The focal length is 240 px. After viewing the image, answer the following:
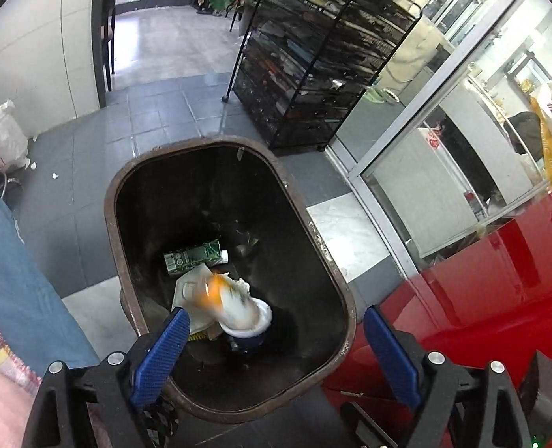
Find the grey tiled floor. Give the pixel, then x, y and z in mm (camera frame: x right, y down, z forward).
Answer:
(127, 132), at (-659, -421, 881)

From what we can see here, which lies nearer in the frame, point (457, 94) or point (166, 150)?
point (166, 150)

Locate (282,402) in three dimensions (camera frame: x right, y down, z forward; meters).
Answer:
(0.006, 0.160, 0.176)

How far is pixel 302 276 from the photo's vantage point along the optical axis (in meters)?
0.307

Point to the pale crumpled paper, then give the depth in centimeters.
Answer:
(192, 290), 41.8 centimeters

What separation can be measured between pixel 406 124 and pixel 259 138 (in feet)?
2.108

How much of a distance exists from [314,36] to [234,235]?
66.0 cm

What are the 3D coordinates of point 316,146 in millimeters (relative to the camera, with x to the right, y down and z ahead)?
(201, -398, 1180)

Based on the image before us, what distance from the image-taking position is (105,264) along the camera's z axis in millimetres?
625

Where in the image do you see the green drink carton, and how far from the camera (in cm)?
(194,256), 46.7 cm

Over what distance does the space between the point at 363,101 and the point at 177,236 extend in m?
1.759

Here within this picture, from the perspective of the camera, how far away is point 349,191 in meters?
1.112

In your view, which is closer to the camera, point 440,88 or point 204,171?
point 204,171

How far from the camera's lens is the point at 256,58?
867mm

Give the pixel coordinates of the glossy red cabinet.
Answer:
(494, 294)

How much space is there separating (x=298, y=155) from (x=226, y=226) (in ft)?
2.462

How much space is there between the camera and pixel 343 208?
104.7cm

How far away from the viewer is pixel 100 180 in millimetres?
743

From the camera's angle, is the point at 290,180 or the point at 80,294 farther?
the point at 80,294

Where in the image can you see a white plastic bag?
[0,142]

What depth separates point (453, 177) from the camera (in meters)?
0.750

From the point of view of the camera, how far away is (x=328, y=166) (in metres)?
1.139
